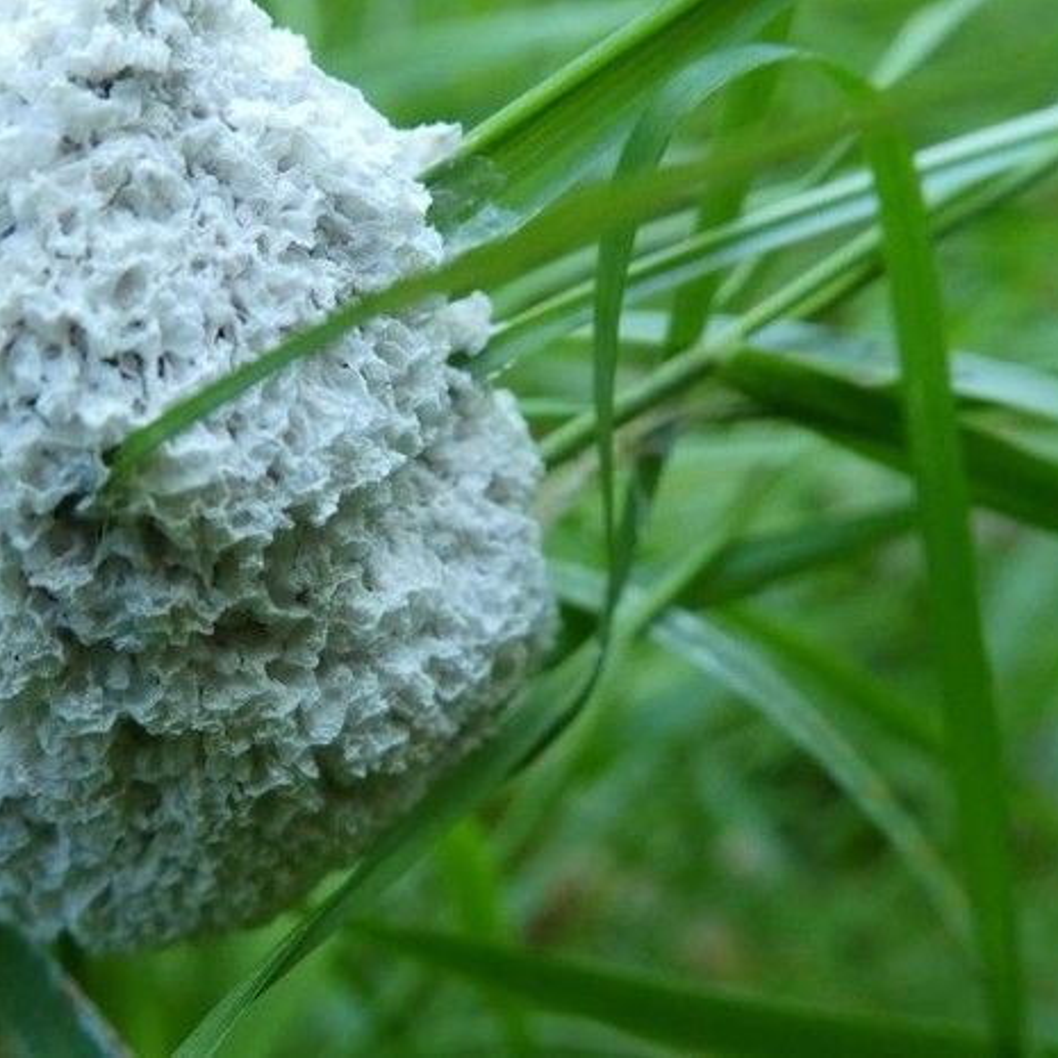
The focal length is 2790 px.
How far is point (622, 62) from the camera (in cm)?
13.7
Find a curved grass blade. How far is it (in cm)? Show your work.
Location: (949, 581)
Endpoints: (888, 130), (1018, 1052)
Size in the image = sqrt((1018 - 888)^2 + (1052 - 130)^2) = 931 px
Real size ≈ 4.8 cm
Distance from the camera = focal length * real size / size in the image = 2790 * 4.8 / 931 = 14.4 cm
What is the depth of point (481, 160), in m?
0.14
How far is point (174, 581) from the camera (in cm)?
13.3
